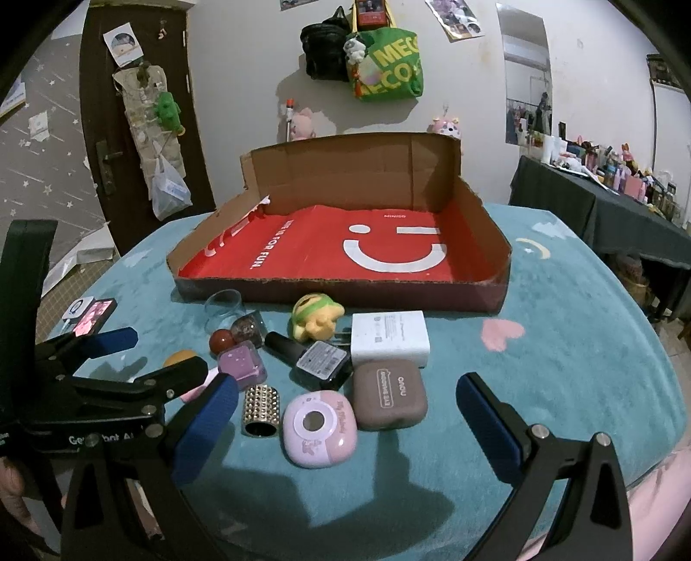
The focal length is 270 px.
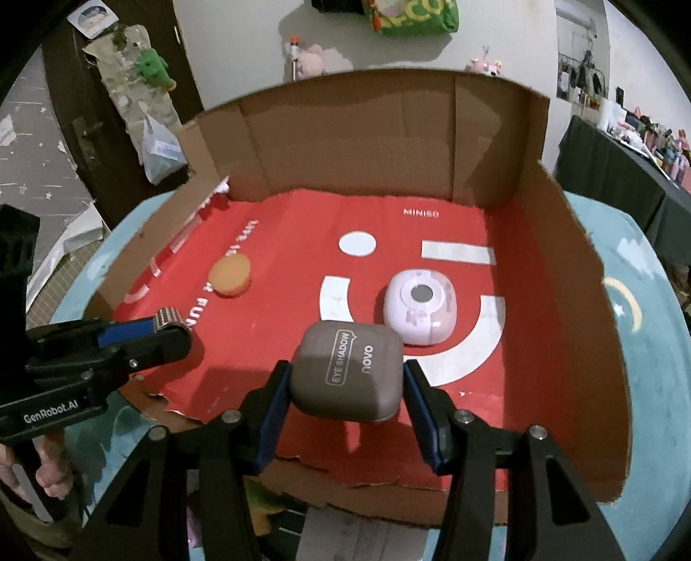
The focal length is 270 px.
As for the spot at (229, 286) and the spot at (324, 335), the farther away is the spot at (229, 286).
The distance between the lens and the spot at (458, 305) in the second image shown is 0.18 m.
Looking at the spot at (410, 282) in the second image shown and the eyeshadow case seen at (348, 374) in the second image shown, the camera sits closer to the eyeshadow case seen at (348, 374) in the second image shown.
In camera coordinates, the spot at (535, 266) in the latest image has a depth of 0.16 m.
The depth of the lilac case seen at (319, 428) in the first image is 0.14 m.
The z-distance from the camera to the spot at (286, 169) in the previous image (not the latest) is 0.42 m.
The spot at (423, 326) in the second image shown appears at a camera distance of 0.14 m.
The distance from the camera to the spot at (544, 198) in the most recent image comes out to 0.15 m.
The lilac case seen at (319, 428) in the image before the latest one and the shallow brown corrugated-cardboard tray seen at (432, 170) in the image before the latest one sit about 0.40 m from each other.
